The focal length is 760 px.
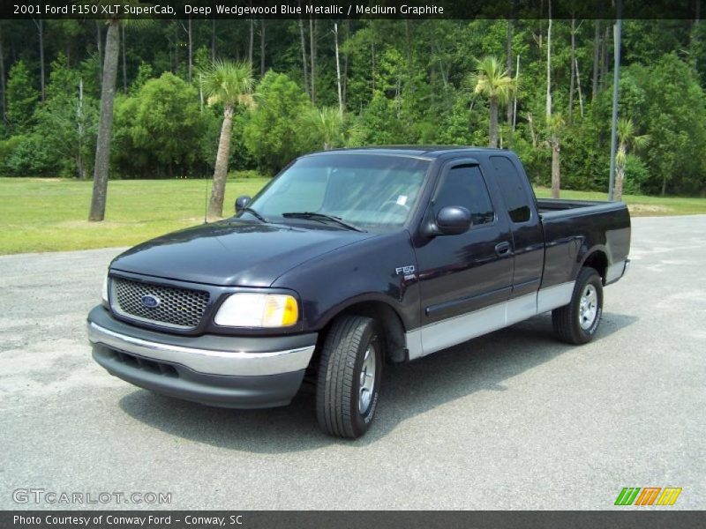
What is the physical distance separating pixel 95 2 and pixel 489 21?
62.0 metres

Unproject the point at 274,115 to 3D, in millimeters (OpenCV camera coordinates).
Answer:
(-7773, -14887, 75688)

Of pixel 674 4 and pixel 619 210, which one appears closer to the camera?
pixel 619 210

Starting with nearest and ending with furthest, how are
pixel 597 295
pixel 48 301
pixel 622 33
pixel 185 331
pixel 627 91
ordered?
pixel 185 331 → pixel 597 295 → pixel 48 301 → pixel 627 91 → pixel 622 33

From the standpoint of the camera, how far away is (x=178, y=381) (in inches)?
172

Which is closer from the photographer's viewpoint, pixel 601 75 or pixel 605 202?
pixel 605 202

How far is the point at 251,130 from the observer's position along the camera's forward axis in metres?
76.7

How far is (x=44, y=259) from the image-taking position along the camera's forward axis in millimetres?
13867

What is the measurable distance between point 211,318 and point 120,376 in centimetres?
80

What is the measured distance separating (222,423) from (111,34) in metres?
23.1

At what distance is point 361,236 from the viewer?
5004 millimetres

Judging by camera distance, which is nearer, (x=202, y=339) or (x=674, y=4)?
(x=202, y=339)

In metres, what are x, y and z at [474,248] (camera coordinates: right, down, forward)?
(0.91, -0.12, 5.70)

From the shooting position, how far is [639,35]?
7619 cm

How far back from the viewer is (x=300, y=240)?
488 cm

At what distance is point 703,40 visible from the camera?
7381cm

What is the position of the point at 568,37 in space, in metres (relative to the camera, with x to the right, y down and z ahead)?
(22.17, -23.34, 78.12)

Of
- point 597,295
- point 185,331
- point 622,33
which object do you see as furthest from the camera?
point 622,33

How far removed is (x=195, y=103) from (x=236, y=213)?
7593cm

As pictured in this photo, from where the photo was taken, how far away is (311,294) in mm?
4422

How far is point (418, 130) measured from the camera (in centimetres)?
7444

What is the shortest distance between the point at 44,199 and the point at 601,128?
46.4 metres

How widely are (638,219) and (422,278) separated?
26.4m
